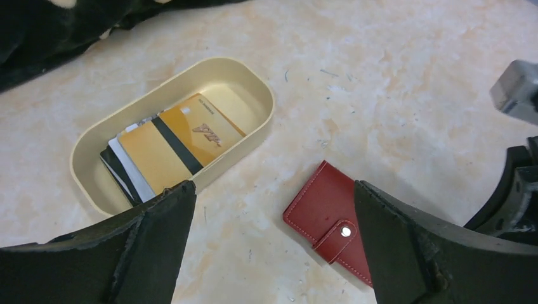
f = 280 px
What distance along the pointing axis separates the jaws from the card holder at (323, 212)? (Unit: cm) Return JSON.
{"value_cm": 3.9}
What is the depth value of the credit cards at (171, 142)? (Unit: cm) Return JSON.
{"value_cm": 26.8}
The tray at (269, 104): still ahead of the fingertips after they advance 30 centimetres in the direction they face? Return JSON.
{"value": false}
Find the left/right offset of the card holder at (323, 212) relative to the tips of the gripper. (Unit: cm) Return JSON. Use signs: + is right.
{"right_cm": 4.6}
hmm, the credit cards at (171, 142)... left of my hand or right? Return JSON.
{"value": "left"}
